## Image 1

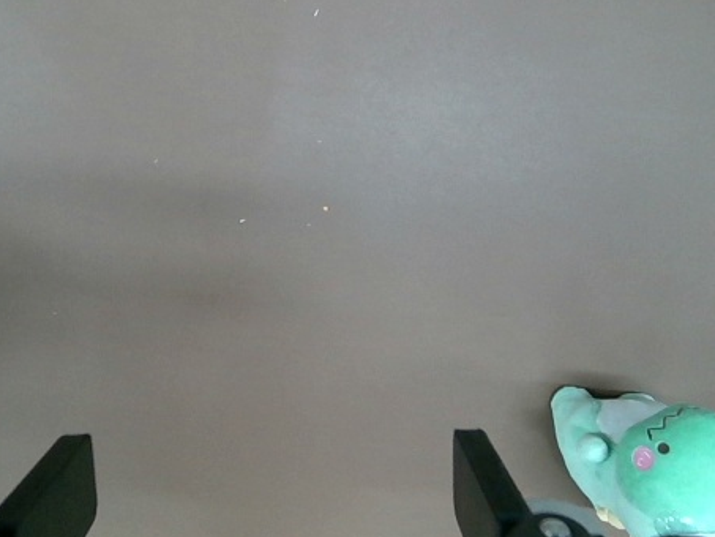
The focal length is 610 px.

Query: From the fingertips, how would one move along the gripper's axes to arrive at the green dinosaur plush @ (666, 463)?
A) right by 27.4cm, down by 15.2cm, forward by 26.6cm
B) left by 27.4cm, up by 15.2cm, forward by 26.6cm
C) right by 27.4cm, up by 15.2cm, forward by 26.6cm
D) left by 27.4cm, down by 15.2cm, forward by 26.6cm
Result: A
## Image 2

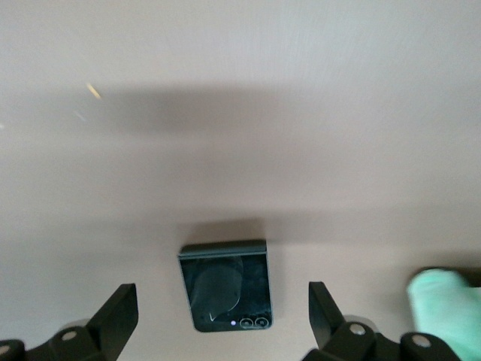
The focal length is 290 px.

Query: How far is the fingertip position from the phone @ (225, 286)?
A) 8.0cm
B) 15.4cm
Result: A
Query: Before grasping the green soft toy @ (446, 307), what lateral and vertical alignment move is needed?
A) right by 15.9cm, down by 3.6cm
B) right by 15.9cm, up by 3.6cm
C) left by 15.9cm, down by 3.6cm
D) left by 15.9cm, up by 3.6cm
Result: A
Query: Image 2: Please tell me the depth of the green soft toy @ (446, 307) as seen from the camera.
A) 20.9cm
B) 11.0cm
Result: A
